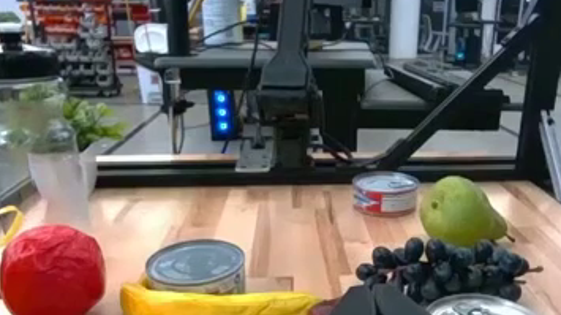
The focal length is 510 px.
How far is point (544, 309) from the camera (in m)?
0.442
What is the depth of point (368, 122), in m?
1.078
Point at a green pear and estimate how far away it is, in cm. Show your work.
Position in the image: (460, 219)
Edges: (432, 237), (485, 197)
Size in the image = √((485 − 432)² + (237 − 197)²) = 66 px
True size ≈ 7.0 cm
Distance from the camera = focal length × true size / size in the image = 510 × 7.0 / 66 = 54.1 cm
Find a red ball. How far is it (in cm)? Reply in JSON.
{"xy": [54, 260], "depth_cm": 38.3}
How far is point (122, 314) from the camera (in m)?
0.429
